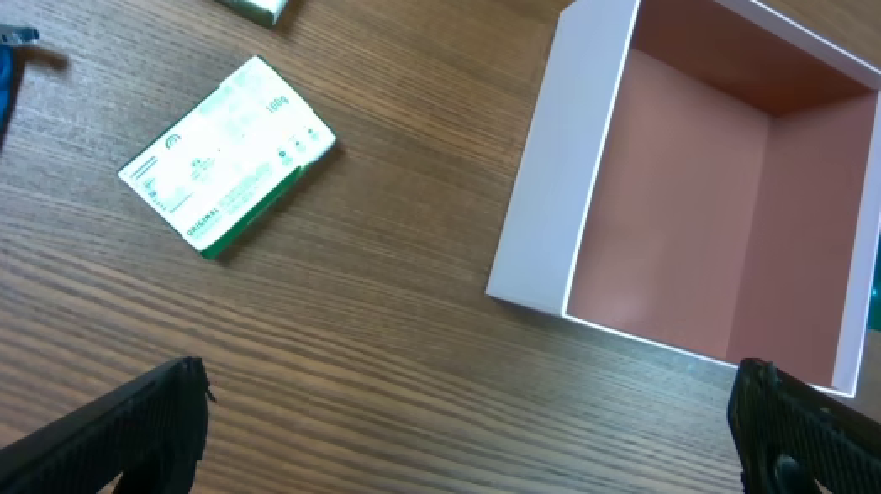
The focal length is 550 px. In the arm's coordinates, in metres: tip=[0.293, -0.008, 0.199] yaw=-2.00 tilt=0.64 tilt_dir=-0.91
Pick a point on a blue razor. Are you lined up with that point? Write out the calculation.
Blue razor: at (2, 37)
Spot straight below the gripper: (339, 290)
Error right in the picture ≈ -0.150 m
Error up in the picture ≈ 0.111 m
Picture right, in the arm's axes = (cos(yaw), sin(yaw)) = (cos(-2.00), sin(-2.00)) = (-0.416, -0.909)
Picture up, in the arm's axes = (-sin(yaw), cos(yaw)) = (0.909, -0.416)
Move = error right × picture right + error up × picture up = -0.150 × (-0.416, -0.909) + 0.111 × (0.909, -0.416) = (0.163, 0.090) m
Goal = tip + move = (0.293, -0.008) + (0.163, 0.090) = (0.456, 0.082) m
Length of the move = √(0.163² + 0.090²) = 0.186 m
Lined up (within 0.02 m)? 0.186 ≥ 0.02, so no
